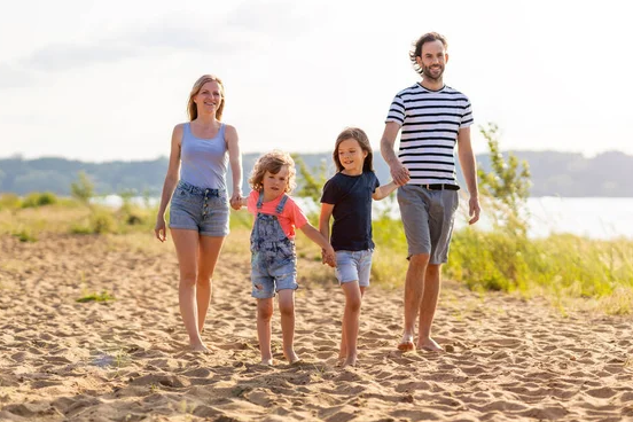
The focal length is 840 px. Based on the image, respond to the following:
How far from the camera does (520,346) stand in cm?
683

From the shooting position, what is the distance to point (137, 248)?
1788 cm

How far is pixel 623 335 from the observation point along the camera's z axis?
7440 millimetres

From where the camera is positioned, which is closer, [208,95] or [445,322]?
[208,95]

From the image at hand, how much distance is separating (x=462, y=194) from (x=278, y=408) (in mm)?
6173

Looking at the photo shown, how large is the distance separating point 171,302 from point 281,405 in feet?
18.2

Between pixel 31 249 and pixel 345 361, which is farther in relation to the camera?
pixel 31 249

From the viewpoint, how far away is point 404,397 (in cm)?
485

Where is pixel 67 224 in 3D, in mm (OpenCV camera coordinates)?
(-7256, 384, 24346)

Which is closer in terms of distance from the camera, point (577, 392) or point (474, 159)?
point (577, 392)

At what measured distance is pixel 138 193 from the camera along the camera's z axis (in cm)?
2750

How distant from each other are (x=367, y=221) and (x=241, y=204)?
88 centimetres

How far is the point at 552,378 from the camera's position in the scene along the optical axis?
5.48 metres

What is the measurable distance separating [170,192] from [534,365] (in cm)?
298

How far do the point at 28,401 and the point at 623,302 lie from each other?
6490 millimetres

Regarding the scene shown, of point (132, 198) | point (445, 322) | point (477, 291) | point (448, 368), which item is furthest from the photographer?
point (132, 198)

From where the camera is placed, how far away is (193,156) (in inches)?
241

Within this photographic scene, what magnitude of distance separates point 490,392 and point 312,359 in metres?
1.71

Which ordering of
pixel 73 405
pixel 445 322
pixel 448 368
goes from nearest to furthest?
1. pixel 73 405
2. pixel 448 368
3. pixel 445 322

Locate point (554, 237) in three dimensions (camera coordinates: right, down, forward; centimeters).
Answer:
(330, 37, 1158)

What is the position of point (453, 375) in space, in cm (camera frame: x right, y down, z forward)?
(91, 109, 553)

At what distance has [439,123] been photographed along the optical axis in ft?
20.3

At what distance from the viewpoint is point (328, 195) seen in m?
5.60
